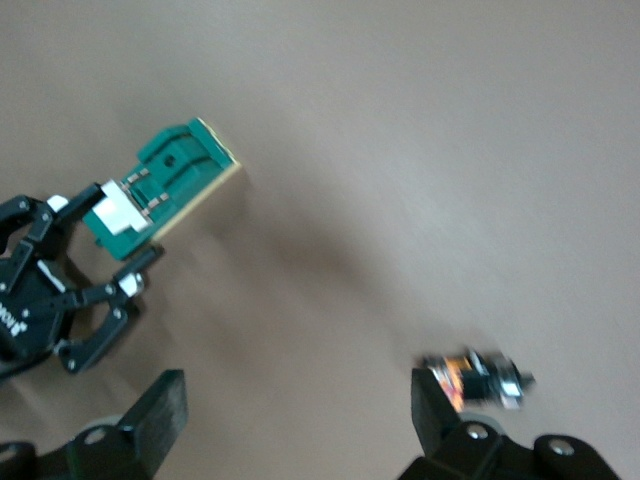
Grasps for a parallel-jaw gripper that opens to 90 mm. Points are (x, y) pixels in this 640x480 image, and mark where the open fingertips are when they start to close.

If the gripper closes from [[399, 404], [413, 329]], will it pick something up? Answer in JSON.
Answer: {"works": false, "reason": "misses"}

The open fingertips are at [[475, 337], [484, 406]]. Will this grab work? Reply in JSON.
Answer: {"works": true}

